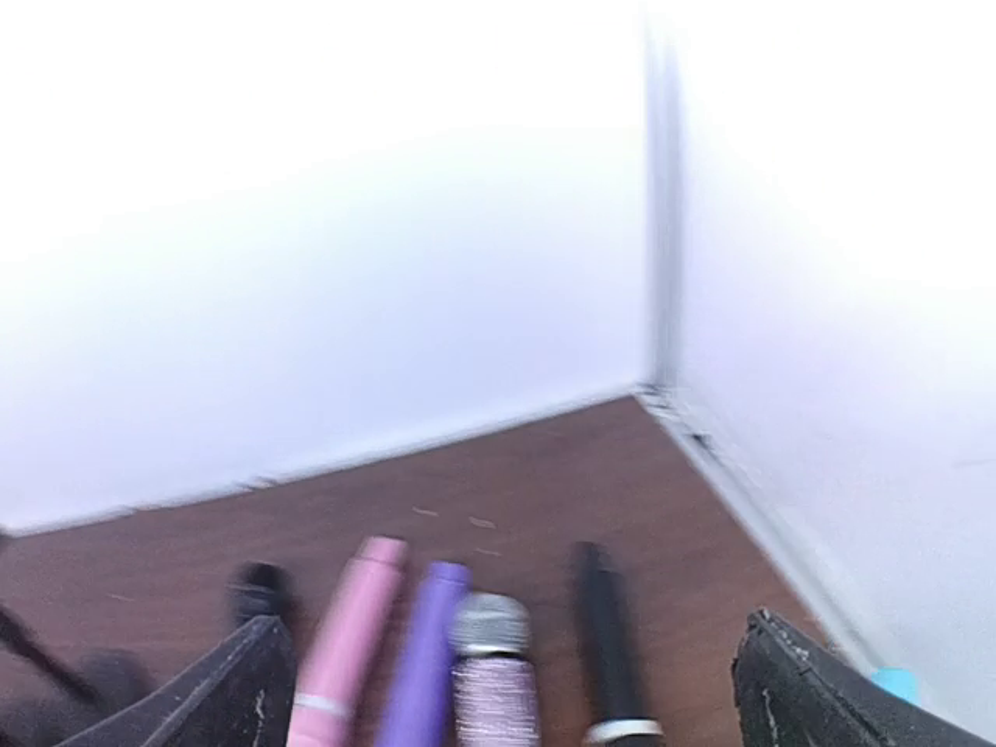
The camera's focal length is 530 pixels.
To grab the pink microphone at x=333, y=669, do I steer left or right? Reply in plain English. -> With respect to the fingers, the pink microphone at x=333, y=669 is located on the left.
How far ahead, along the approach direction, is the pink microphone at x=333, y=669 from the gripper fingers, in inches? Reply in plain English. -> The gripper's remaining advance to be level with the pink microphone at x=333, y=669 is 5.5 inches.
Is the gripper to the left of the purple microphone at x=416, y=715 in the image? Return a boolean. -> False
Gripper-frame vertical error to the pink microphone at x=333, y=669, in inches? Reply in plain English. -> The TCP, moving up or down in the gripper's own frame to center on the pink microphone at x=333, y=669, needs to go 9.0 inches down.
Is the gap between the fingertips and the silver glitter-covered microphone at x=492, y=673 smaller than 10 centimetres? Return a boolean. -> False
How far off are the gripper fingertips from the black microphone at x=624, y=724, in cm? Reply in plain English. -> From the fingertips, the distance to the black microphone at x=624, y=724 comes to 24.4 centimetres.
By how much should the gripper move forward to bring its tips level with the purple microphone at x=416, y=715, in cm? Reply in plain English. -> The approach-axis offset between the TCP and the purple microphone at x=416, y=715 is 10.8 centimetres.
